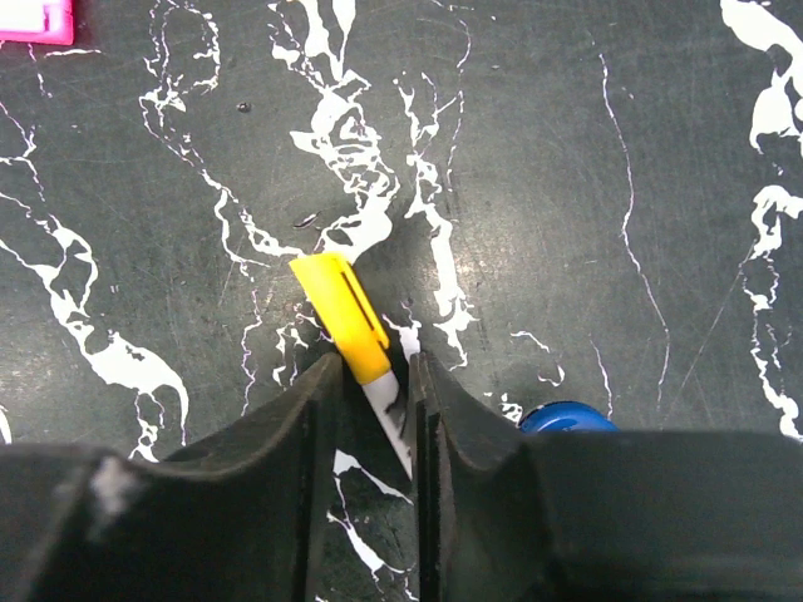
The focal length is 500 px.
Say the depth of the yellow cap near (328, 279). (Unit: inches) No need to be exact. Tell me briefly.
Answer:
The yellow cap near (328, 279) sits 6 inches from the camera.
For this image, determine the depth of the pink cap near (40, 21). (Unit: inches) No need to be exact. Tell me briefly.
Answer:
Relative to the camera, the pink cap near (40, 21) sits at a depth of 5 inches.
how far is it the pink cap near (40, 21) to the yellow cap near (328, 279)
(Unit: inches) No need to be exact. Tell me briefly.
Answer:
distance from the pink cap near (40, 21) to the yellow cap near (328, 279) is roughly 4 inches
